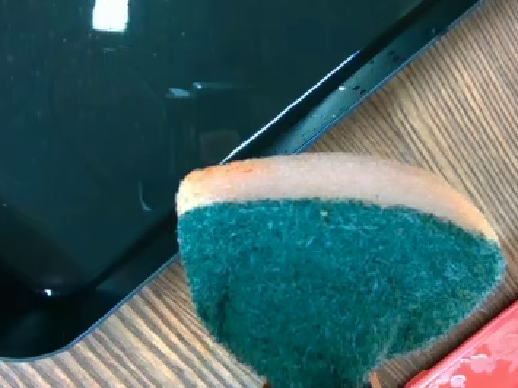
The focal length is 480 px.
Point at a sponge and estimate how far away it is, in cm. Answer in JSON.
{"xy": [343, 258], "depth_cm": 7.0}
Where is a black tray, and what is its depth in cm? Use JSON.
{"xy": [13, 317], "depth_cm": 15.9}
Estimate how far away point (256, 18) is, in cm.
17.4
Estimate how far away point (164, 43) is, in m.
0.169
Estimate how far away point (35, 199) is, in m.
0.171
